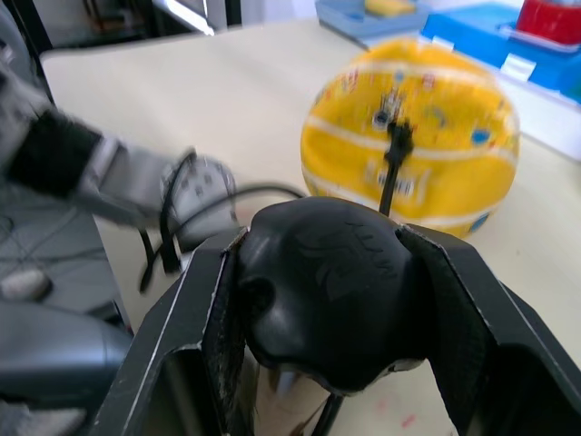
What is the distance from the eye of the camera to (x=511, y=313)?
2.38 inches

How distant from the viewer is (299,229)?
0.078m

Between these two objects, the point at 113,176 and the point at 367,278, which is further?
the point at 113,176

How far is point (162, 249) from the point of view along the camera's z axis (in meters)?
0.247

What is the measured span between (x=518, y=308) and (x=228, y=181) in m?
0.226

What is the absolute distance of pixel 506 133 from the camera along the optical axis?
0.791ft

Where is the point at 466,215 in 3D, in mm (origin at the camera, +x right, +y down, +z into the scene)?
(123, 0, 247)

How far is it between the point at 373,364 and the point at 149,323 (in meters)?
0.041

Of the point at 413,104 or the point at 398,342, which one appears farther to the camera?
the point at 413,104

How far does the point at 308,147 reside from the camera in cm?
29.2

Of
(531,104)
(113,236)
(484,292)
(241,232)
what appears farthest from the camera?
(531,104)

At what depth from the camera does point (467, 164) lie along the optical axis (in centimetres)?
25.0

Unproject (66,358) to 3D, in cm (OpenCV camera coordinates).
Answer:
(-23.6, 15.1, 37.4)

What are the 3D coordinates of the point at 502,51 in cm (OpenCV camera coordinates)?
(27.9, -21.5, 46.2)

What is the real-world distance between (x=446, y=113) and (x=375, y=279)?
230 millimetres

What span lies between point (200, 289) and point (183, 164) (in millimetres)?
209

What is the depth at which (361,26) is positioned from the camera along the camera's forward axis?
2.225 feet

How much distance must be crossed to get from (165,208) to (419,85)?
0.207m

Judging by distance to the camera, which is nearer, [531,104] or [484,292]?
[484,292]

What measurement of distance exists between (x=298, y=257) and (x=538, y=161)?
48.5cm

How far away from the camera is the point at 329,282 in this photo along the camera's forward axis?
0.072m

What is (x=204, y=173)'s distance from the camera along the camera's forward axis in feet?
0.859

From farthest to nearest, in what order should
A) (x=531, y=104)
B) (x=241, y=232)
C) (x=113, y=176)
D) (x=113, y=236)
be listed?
(x=531, y=104), (x=113, y=236), (x=113, y=176), (x=241, y=232)
